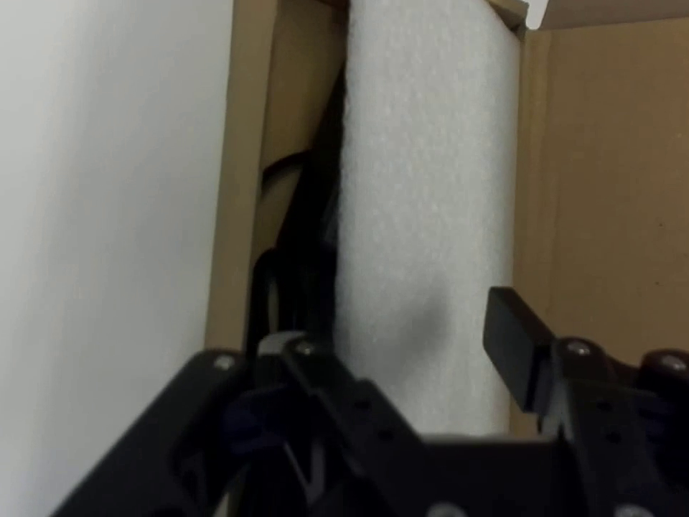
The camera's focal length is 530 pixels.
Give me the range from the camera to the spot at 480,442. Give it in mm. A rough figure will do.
97 mm
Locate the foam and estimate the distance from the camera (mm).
427,165, 190 mm
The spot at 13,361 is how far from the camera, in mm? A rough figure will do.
174 mm
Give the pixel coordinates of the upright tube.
I don't see any upright tube in this image.
